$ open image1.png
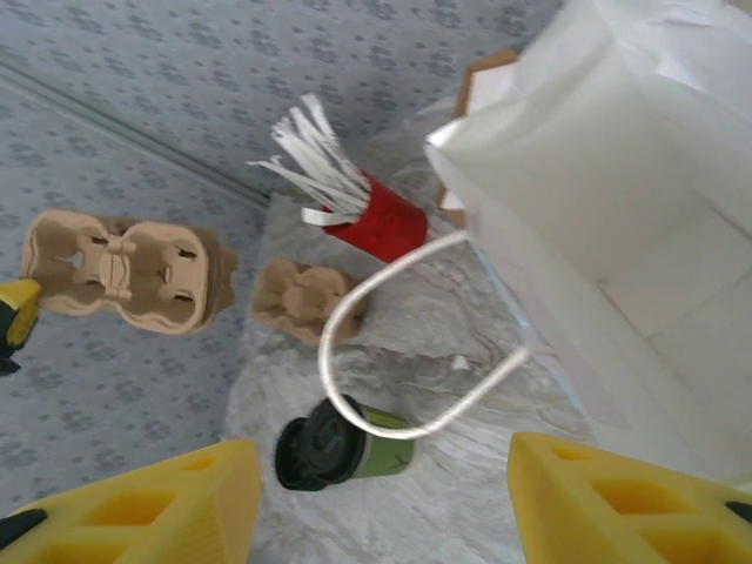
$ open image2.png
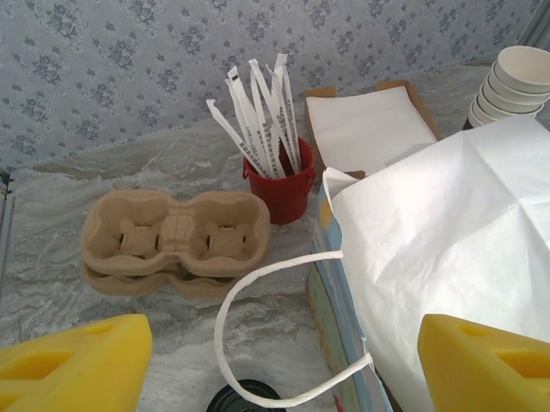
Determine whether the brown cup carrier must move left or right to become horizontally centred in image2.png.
Right
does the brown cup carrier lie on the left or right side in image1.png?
Left
